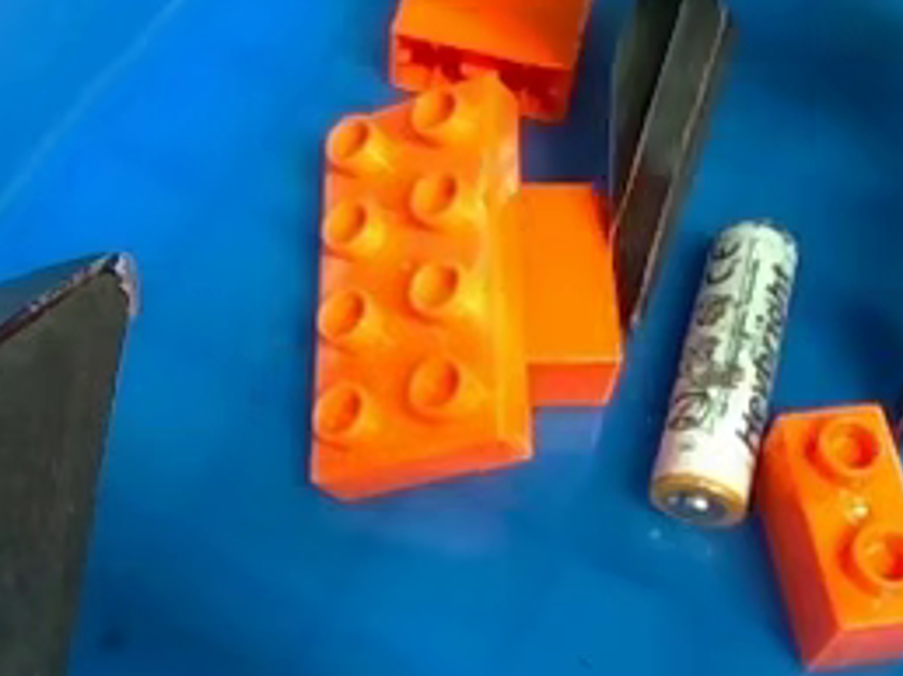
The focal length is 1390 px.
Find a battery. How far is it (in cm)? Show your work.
Position in the image: (726, 380)
Opposite edges: (693, 519), (760, 222)
Size in the image = √((760 − 693)² + (519 − 222)²) = 304 px
Real size ≈ 4.3 cm
Depth = focal length × real size / size in the image = 1390 × 4.3 / 304 = 19.7 cm
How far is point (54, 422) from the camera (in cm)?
8.4
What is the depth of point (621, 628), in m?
0.177
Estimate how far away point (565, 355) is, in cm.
18.4
